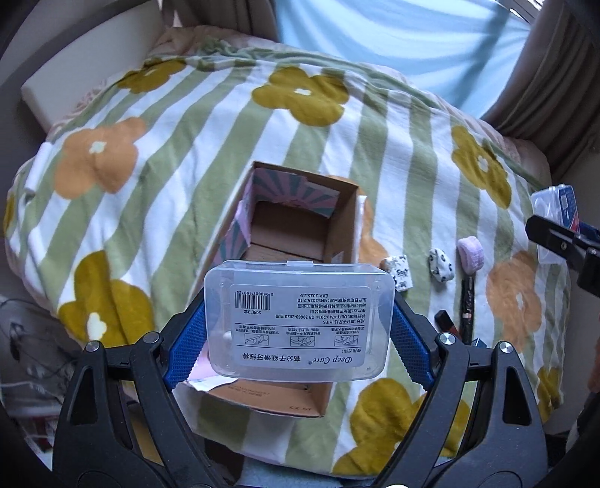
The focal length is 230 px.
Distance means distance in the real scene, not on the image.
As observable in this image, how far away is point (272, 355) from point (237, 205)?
0.777 ft

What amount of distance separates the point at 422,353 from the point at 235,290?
75 millimetres

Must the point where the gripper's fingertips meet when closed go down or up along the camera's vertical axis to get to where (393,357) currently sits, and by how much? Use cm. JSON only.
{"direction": "down", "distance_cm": 15.3}

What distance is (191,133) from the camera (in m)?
0.46

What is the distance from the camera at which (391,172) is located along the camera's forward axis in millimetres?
429

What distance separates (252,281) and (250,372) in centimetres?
4.1

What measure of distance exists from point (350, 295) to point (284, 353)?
0.04m

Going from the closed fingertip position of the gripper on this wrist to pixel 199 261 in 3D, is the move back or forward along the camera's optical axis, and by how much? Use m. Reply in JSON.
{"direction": "forward", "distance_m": 0.220}

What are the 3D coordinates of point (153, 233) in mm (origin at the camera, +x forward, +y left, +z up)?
(357, 259, 10)

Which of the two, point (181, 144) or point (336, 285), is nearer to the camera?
point (336, 285)

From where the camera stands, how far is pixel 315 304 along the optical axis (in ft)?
0.28

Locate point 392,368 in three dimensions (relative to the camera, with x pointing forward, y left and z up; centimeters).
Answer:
(29.7, -14.8, -20.2)

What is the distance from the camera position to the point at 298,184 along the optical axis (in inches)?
13.47

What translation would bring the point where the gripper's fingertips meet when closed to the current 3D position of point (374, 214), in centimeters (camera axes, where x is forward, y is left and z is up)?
(27.8, -14.2, 8.0)

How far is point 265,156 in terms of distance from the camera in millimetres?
449

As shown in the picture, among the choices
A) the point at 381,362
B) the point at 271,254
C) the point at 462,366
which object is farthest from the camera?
the point at 271,254

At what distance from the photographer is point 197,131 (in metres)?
0.46

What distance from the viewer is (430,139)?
1.539ft

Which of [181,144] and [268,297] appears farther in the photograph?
[181,144]

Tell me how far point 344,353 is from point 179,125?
0.58 m

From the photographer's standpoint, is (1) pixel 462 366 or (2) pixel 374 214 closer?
(1) pixel 462 366

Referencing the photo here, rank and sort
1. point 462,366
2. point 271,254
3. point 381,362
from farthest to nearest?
point 271,254, point 381,362, point 462,366

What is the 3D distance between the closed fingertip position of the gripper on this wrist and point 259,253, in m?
0.24

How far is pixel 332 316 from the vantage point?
0.09 metres

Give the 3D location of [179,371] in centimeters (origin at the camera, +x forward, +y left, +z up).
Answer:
(6.6, 4.3, -4.8)

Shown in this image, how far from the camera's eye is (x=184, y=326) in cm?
7.8

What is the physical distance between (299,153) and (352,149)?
0.11m
